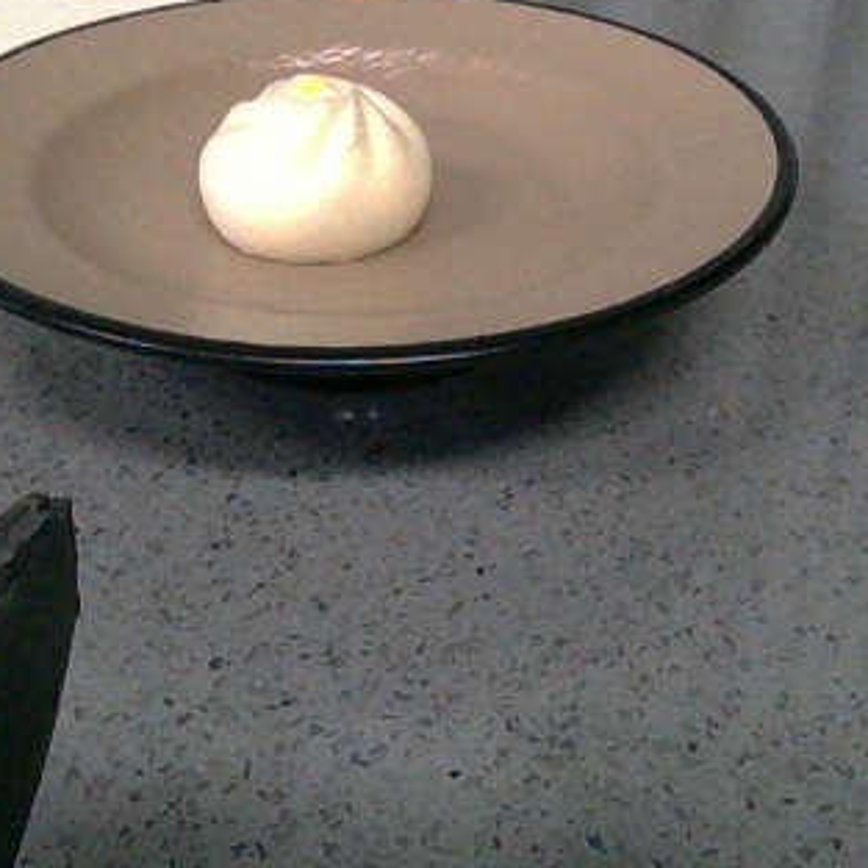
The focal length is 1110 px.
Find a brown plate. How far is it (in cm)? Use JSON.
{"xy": [575, 159], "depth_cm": 31.7}
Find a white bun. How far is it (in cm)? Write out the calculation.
Location: (317, 170)
Edges: (198, 169), (431, 169)
Size in pixels = 431 − 198 = 233 px
True size ≈ 5.8 cm
Distance from the camera = focal length × true size / size in pixels = 1110 × 5.8 / 233 = 27.6 cm
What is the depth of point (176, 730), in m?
0.180
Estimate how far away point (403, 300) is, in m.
0.264
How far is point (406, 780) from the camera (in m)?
0.172
